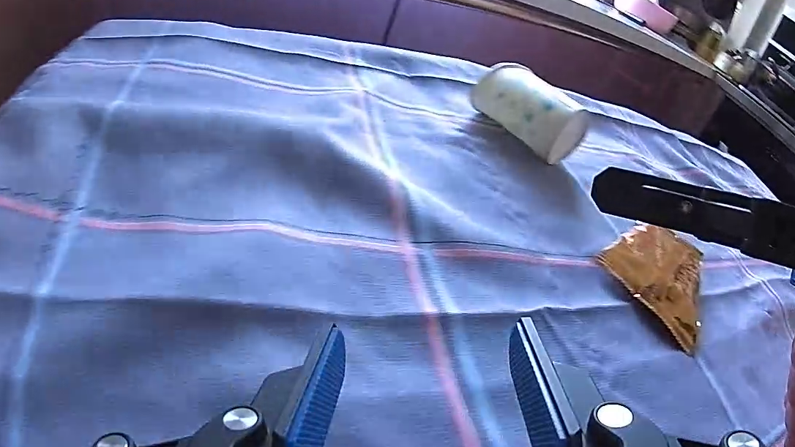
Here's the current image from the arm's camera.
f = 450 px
To move the view from the cup over to the gold-brown snack wrapper, should the frame pan right or left? right
If this photo were flipped top-to-bottom, on which side would the cup appear, left or right? right
